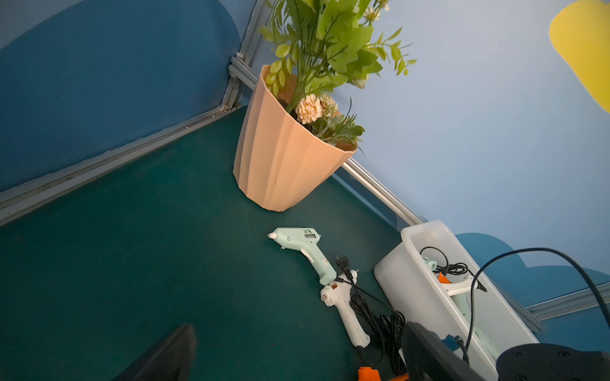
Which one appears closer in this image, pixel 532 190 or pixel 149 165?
pixel 149 165

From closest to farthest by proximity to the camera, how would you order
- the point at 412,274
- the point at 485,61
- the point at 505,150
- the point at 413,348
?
the point at 413,348 → the point at 412,274 → the point at 485,61 → the point at 505,150

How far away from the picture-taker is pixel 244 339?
0.27 m

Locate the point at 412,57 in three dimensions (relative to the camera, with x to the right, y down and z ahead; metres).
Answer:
(0.245, -0.305, 0.471)

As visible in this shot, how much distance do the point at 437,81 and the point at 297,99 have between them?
0.37m

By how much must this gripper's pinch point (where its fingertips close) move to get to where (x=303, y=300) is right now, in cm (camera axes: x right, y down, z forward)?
(0.5, 9.0, 24.6)

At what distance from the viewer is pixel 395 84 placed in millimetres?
508

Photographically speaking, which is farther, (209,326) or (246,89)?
(246,89)

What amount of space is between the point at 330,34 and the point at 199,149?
0.921ft

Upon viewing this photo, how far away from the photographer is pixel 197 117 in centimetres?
45.4

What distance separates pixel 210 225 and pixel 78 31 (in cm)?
24.5

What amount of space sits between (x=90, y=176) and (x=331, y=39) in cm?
34.6

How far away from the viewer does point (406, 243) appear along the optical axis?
15.83 inches

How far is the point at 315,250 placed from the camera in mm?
373

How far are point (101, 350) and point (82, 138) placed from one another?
10.11 inches

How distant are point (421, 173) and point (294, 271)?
0.47 m

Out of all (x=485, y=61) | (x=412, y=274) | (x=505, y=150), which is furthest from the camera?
(x=505, y=150)

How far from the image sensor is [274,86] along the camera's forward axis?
34.1cm

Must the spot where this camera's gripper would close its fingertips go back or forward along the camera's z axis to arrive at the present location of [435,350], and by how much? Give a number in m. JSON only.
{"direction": "back", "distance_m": 0.026}

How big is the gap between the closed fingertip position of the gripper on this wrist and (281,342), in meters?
0.23

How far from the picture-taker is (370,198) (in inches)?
25.62

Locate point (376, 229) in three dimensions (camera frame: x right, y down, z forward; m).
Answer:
(0.204, 0.060, 0.581)

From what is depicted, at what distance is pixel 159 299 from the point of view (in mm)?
241

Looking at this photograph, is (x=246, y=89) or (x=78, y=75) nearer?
(x=78, y=75)

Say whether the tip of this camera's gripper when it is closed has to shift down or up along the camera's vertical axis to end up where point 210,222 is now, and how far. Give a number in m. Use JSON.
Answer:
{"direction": "up", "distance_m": 0.027}

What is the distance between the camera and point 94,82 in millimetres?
267

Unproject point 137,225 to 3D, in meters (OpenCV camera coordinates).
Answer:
(-0.208, 0.023, 0.272)
